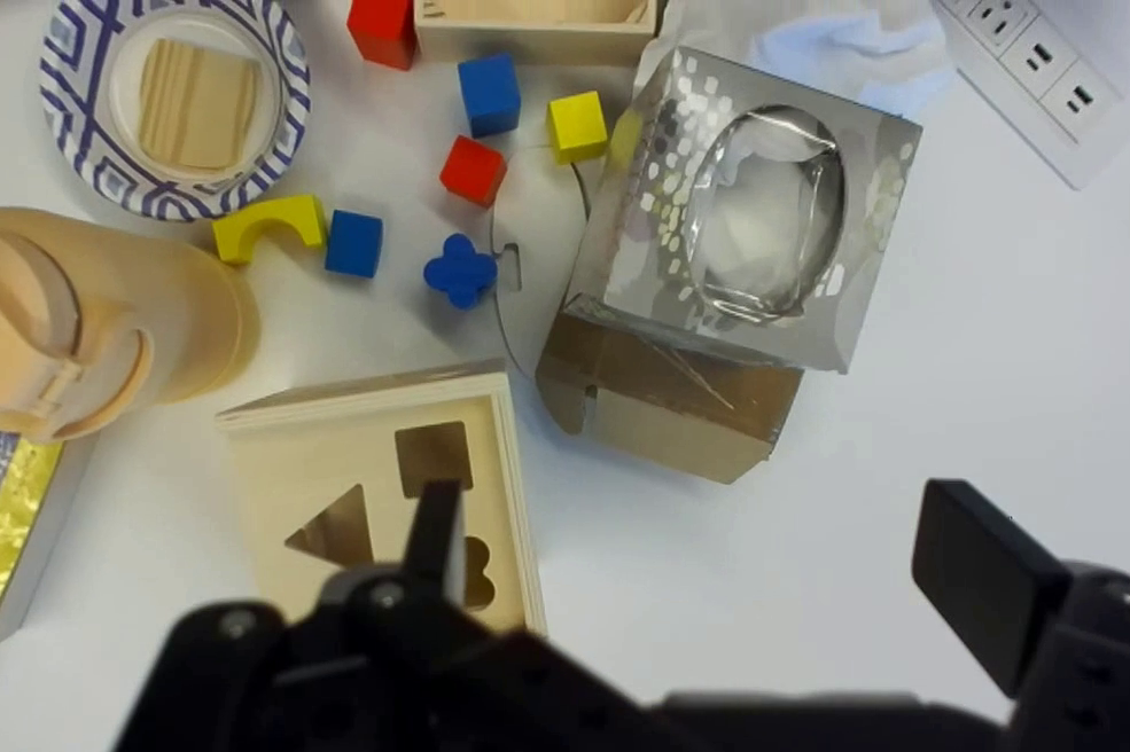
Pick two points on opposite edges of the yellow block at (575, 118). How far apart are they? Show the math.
Physical size ≈ 3.7 cm
Edge pixels: (571, 95), (584, 159)
Size in the image = √((584 − 571)² + (159 − 95)²) = 65 px
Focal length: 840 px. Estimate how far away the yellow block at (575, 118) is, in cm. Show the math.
Distance from the camera = focal length × physical size / size in the image = 840 × 3.7 / 65 = 47.8 cm
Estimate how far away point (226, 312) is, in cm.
46.3
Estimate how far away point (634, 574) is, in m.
0.555
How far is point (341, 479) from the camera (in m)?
0.405
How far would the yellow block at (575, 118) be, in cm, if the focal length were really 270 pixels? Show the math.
Distance from the camera = focal length × physical size / size in the image = 270 × 3.7 / 65 = 15.4 cm
